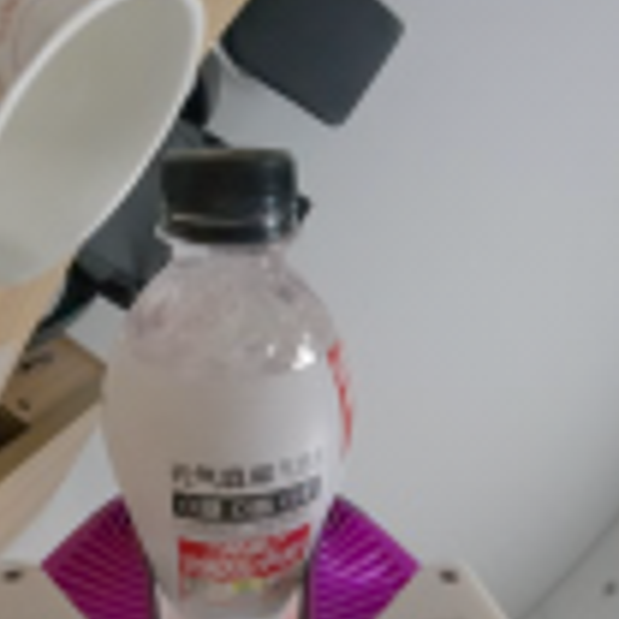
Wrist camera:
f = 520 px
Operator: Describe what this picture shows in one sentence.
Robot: A clear plastic bottle with a black cap and a red, black and white label sits between purple ridged gripper pads, with a white rounded object, dark objects and a pale grey surface behind it.
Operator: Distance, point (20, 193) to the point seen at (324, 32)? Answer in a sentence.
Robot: I get 1207 mm.
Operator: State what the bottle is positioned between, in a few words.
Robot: Two purple ridged gripper fingers
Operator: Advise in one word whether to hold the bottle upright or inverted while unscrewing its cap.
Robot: Upright
